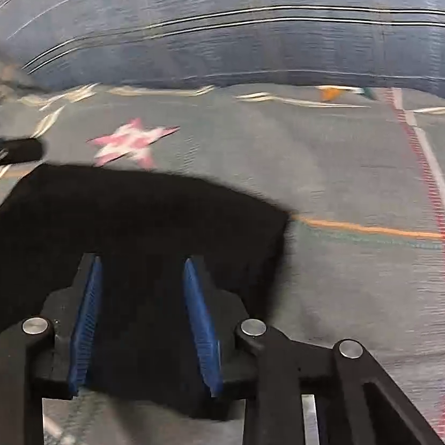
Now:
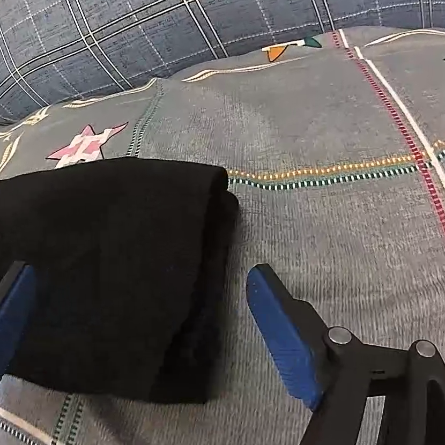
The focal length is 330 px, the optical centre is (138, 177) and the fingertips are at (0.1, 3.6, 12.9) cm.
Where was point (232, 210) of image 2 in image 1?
[280, 250]
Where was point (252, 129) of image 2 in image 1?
[303, 170]
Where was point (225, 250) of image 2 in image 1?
[269, 287]
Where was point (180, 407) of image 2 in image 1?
[201, 421]
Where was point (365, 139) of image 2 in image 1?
[403, 207]
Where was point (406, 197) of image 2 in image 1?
[427, 272]
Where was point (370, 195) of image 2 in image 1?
[397, 263]
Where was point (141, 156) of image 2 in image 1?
[198, 171]
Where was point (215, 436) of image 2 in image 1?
out of view
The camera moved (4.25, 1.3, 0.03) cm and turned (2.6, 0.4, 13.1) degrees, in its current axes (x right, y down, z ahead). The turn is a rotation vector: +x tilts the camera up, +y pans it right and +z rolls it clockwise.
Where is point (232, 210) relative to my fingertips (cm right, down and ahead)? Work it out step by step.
Match in image 1: (280, 250)
Lens distortion: too large to triangulate
Depth by eye ≈ 19.8 cm
Right of the camera ≈ 5.9 cm
Down from the camera ≈ 2.0 cm
From the fingertips = (right, down, depth) - fingertips = (5.9, 2.0, 19.8) - (0.1, 3.6, 12.9) = (5.8, -1.6, 6.9) cm
Between the fingers? no
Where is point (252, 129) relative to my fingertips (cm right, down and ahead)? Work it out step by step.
Match in image 1: (303, 170)
Lens distortion: too large to triangulate
Depth by eye ≈ 25.9 cm
Right of the camera ≈ 9.5 cm
Down from the camera ≈ -4.0 cm
From the fingertips = (right, down, depth) - fingertips = (9.5, -4.0, 25.9) - (0.1, 3.6, 12.9) = (9.4, -7.6, 13.0) cm
Between the fingers? no
